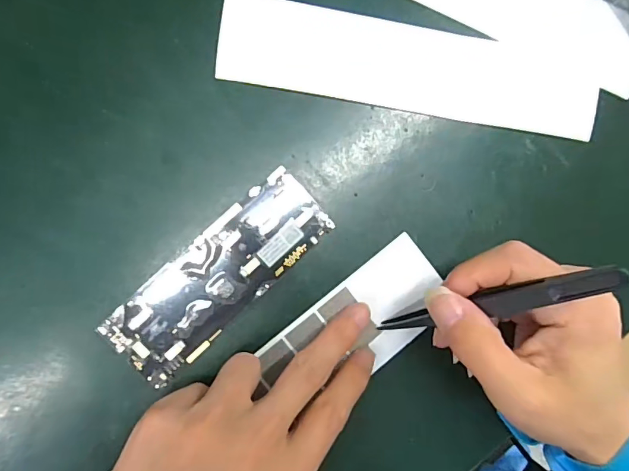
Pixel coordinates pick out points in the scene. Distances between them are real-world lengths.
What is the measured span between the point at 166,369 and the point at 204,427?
55mm

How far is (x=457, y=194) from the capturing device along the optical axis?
25.4cm

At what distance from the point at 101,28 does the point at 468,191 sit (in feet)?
0.731

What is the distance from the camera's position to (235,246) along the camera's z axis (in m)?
0.232

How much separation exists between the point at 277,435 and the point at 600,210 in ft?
0.745

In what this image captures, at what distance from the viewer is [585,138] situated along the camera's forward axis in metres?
0.266

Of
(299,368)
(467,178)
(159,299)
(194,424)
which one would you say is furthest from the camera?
(467,178)

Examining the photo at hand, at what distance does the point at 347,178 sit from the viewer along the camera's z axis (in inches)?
9.63

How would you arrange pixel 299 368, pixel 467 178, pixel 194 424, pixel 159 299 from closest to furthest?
pixel 194 424 → pixel 299 368 → pixel 159 299 → pixel 467 178

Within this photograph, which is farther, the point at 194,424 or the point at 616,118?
the point at 616,118

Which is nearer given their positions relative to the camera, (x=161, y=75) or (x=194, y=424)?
(x=194, y=424)

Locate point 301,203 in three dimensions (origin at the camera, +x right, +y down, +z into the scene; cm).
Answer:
(-0.7, -1.7, 23.8)

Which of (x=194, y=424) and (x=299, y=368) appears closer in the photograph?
(x=194, y=424)

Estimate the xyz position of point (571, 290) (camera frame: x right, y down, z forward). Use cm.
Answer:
(10.2, 2.2, 17.9)

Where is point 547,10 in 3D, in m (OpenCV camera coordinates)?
(0.138, -0.133, 0.266)

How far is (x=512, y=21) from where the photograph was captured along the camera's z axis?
263 millimetres

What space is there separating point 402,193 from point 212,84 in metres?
0.118

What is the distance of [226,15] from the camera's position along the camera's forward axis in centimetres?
23.4

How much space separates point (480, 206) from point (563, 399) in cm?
10.8

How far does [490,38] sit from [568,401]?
7.83 inches

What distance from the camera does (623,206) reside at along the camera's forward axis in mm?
271

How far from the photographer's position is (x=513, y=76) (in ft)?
0.866

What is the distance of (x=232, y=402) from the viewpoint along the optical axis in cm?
19.1
